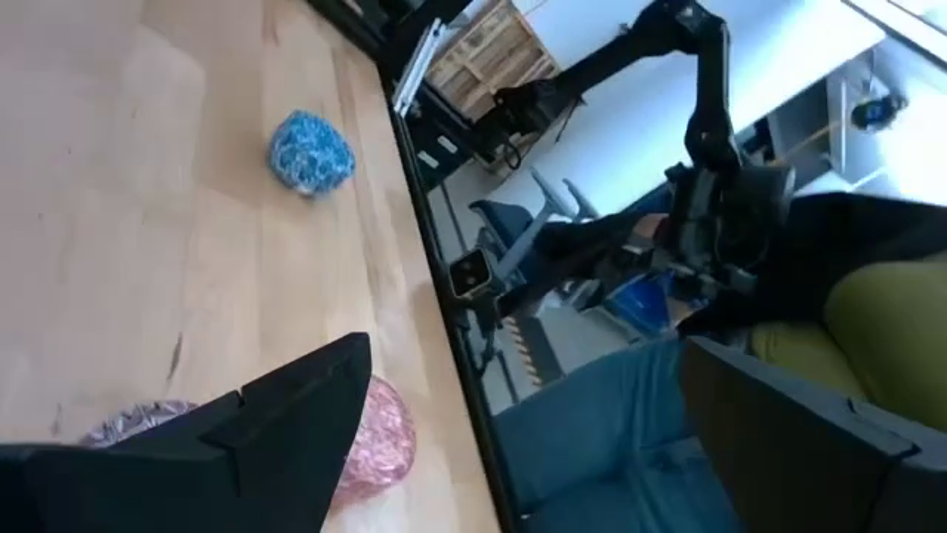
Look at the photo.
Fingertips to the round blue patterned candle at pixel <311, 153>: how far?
approx. 29.8 cm

